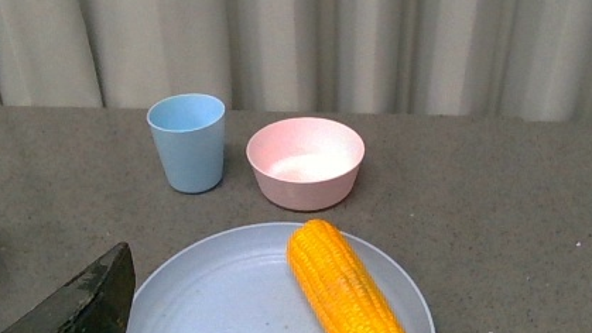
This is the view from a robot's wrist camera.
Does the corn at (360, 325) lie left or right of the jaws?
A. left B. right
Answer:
B
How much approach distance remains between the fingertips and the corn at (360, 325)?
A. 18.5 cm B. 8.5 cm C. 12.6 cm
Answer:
A
